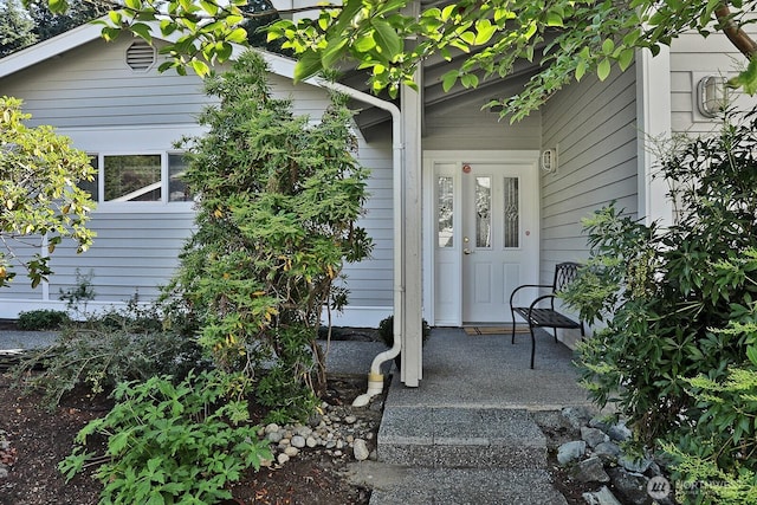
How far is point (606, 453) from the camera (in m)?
2.289
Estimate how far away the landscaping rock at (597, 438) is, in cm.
242.0
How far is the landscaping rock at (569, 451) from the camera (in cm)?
230.3
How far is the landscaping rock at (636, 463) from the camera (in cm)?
212.1
